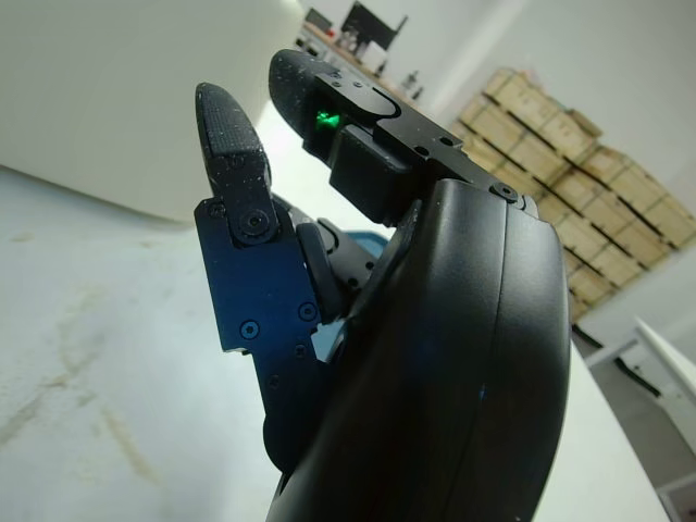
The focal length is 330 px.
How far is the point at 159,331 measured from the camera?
167mm

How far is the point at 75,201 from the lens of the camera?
191 millimetres

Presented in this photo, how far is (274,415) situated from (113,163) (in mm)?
181

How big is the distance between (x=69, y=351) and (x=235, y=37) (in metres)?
0.167

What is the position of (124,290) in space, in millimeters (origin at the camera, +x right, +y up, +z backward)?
(-112, -19, -171)

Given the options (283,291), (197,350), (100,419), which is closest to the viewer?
(283,291)

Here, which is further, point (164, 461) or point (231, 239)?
point (164, 461)

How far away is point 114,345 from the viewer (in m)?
0.150

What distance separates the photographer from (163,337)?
0.544ft

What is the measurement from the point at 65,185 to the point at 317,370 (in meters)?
0.198

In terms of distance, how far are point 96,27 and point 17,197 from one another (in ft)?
0.325

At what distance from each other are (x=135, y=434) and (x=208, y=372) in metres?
0.041

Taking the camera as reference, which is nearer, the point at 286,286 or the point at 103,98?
the point at 286,286

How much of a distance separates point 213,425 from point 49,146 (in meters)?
0.167

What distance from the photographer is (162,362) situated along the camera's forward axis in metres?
0.158

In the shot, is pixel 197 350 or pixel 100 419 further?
pixel 197 350

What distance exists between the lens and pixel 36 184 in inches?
7.23

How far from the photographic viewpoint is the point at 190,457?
0.138 meters

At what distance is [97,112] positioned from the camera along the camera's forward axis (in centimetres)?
16.5

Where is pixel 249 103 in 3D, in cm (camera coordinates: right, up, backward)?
(-5.0, 8.8, -18.9)

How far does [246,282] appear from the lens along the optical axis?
7.4 cm

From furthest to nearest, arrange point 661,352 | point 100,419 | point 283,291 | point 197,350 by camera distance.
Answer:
1. point 661,352
2. point 197,350
3. point 100,419
4. point 283,291

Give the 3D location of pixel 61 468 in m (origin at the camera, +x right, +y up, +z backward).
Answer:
(-0.097, -0.075, -0.111)
